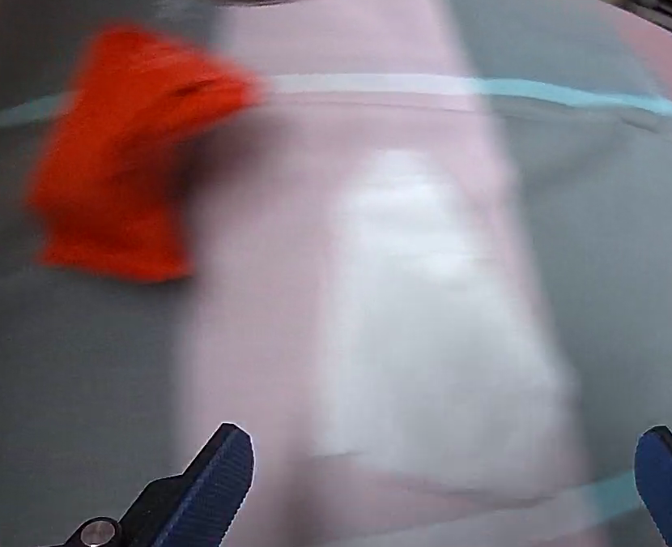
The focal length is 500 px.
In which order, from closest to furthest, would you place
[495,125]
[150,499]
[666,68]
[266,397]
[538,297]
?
[150,499] < [266,397] < [538,297] < [495,125] < [666,68]

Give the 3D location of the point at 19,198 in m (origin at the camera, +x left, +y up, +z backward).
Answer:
(0.140, 0.033, -0.183)

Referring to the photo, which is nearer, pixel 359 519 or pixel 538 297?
pixel 359 519

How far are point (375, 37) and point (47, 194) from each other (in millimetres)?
188

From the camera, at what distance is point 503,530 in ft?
0.453

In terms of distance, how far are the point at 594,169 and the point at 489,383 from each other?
132 millimetres

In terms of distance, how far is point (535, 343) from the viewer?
16.7 cm

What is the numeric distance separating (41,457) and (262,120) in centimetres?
16.1

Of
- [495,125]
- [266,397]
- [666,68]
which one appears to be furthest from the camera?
[666,68]

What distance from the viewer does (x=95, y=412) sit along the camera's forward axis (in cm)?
14.8

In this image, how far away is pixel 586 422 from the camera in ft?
0.517

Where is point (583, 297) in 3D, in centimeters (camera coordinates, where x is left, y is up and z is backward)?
(-10.0, -0.9, -18.4)

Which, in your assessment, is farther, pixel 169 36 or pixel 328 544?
pixel 169 36

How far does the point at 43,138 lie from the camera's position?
20.0 centimetres

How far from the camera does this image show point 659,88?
0.270 m

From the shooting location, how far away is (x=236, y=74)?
0.567 feet

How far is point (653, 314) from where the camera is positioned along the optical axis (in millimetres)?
183

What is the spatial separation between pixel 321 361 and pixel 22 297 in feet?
0.391

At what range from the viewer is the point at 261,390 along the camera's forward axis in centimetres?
15.7

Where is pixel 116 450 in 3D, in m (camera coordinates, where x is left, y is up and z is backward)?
(0.073, -0.055, -0.143)

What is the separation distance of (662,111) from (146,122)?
0.293 meters

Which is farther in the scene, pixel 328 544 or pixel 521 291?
pixel 521 291

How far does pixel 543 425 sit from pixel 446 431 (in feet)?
0.117
